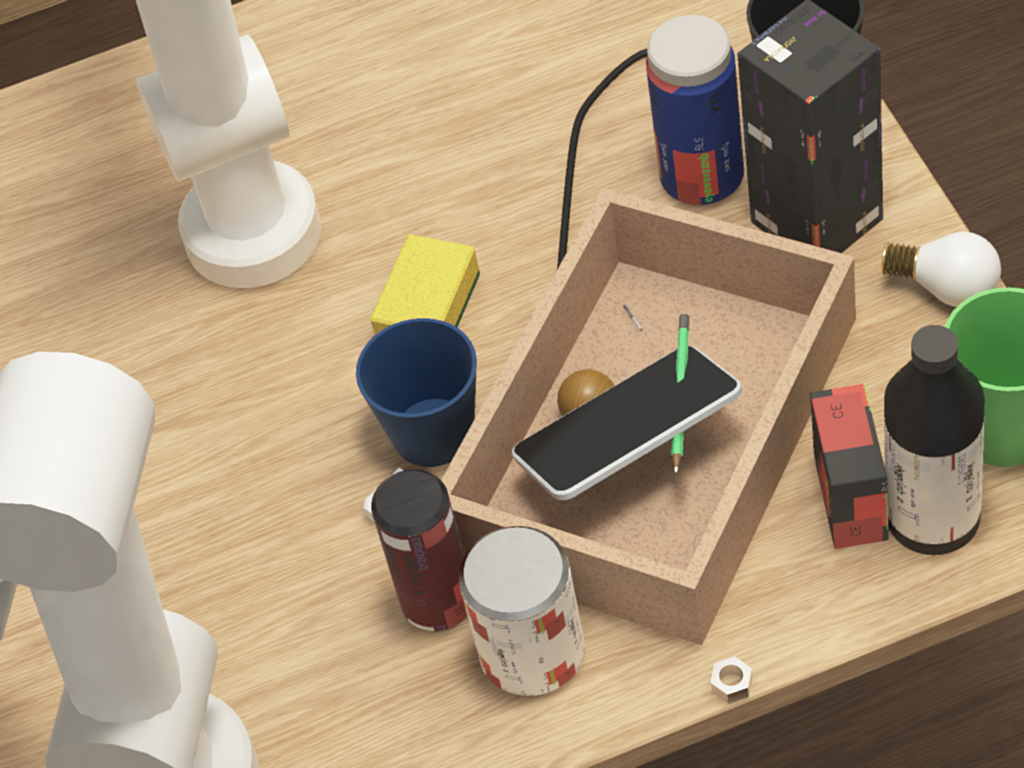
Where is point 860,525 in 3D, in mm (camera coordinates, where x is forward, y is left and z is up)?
(1830, -243, -99)

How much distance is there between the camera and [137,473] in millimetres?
1484

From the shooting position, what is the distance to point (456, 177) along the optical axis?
2098 millimetres

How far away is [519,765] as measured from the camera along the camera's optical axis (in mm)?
1783

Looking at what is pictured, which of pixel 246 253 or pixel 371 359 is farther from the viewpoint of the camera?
pixel 246 253

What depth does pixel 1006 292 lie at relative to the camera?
5.992 feet

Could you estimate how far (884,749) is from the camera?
2633 millimetres

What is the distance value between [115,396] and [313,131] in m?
0.705

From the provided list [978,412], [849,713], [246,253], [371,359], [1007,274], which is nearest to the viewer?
[978,412]

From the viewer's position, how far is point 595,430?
6.121ft

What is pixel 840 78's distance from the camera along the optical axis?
1.851 m

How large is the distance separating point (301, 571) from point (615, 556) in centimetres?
25.1

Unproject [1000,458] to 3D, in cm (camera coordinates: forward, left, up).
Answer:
(186.4, -34.6, -5.3)

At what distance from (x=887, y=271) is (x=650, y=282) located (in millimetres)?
181

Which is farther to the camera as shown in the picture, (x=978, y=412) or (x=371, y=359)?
(x=371, y=359)

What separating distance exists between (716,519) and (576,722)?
169 millimetres

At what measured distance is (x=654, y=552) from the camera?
6.120 ft

